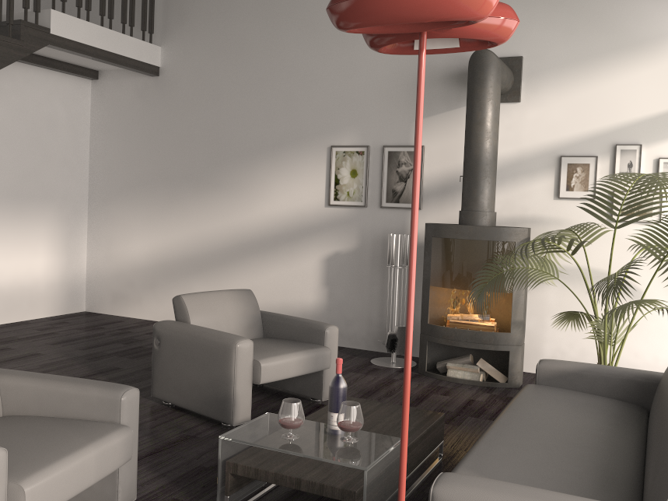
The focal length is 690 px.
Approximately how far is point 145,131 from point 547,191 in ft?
14.3

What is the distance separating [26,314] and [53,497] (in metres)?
5.49

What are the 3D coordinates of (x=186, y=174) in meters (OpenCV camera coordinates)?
(-1.58, -0.81, 7.36)

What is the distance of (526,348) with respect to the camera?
5.91 m

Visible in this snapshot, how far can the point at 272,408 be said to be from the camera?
4538 mm

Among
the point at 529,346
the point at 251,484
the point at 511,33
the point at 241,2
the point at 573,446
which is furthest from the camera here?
the point at 241,2

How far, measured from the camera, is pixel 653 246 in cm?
421

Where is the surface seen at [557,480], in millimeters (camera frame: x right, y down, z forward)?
(785, 806, 2441)

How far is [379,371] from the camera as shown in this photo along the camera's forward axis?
5.71 meters

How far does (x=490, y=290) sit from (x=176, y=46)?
4.49 metres

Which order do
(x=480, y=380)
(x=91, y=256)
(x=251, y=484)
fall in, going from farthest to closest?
(x=91, y=256) → (x=480, y=380) → (x=251, y=484)

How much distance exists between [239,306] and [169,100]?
3.44m

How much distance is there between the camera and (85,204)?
26.0 ft

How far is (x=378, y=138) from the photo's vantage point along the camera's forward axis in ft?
21.0

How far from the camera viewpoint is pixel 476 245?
5.32m

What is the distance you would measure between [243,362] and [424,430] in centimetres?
118

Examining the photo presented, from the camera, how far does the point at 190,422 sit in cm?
418

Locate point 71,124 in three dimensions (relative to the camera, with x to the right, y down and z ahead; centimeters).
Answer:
(-295, -141, 767)

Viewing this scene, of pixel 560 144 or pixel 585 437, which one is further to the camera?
pixel 560 144

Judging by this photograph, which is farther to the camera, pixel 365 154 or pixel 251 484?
pixel 365 154

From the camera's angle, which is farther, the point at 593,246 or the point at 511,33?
the point at 593,246

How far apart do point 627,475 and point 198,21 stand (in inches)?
244

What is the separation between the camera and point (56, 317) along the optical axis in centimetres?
760
